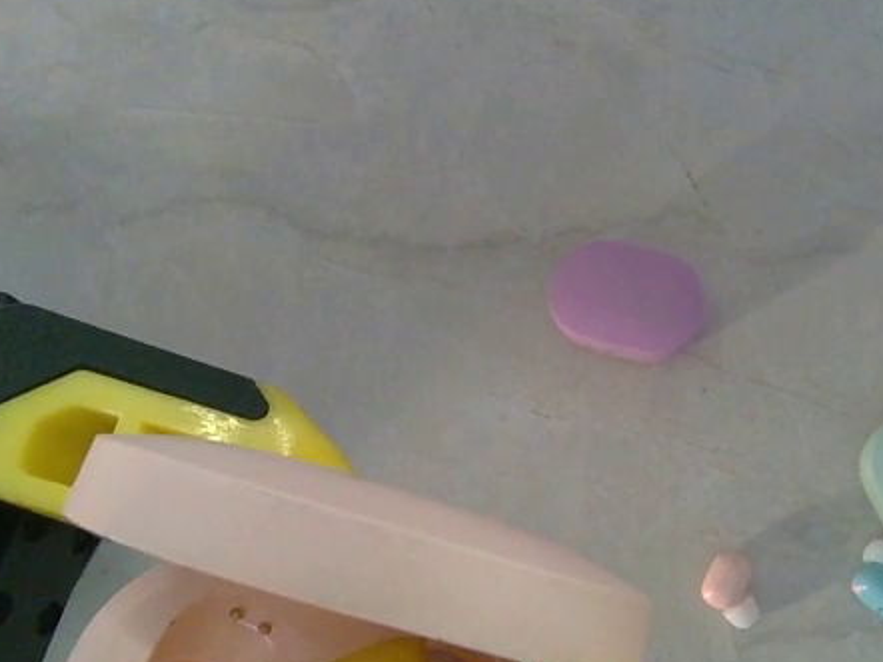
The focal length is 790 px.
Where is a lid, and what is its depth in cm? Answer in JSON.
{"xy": [300, 531], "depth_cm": 6.4}
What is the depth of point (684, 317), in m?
0.289
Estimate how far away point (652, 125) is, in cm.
33.4
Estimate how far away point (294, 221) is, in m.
0.362
